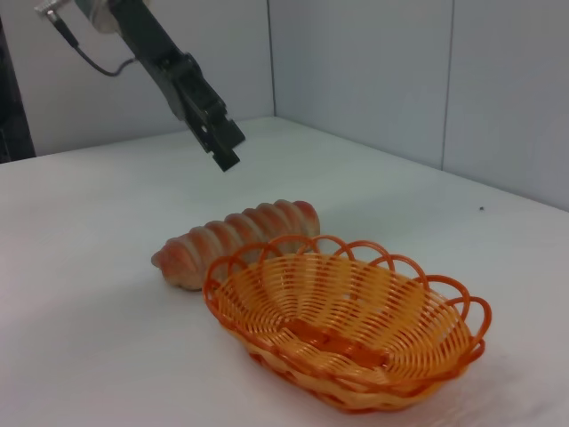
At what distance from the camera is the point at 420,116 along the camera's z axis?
669mm

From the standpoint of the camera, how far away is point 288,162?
2.386 ft

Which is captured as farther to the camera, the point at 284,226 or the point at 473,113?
the point at 473,113

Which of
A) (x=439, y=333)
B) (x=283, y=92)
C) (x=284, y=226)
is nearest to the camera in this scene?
(x=439, y=333)

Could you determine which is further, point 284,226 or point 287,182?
point 287,182

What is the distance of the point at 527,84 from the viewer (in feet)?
1.734

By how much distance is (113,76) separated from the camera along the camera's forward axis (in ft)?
2.749

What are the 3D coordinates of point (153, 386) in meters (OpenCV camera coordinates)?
(-0.081, 0.102, 0.321)

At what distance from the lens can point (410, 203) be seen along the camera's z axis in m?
0.566

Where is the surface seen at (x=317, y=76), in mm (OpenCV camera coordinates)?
(43, -218, 850)

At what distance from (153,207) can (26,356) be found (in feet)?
0.849

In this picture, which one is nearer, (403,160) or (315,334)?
(315,334)

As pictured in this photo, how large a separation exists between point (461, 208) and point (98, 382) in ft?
1.232

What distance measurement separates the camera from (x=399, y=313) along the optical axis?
0.322 meters

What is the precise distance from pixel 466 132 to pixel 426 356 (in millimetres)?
384

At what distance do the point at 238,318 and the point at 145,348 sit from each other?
2.86 inches

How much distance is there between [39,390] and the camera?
0.323 metres

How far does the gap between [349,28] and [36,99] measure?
46.4cm

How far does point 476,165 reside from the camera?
0.611 meters

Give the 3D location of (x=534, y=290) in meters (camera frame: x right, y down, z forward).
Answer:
(0.178, 0.055, 0.396)

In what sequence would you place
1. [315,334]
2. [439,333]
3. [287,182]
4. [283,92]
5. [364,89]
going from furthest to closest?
[283,92] → [364,89] → [287,182] → [315,334] → [439,333]

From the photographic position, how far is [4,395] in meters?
0.321

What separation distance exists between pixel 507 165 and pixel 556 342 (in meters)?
0.276
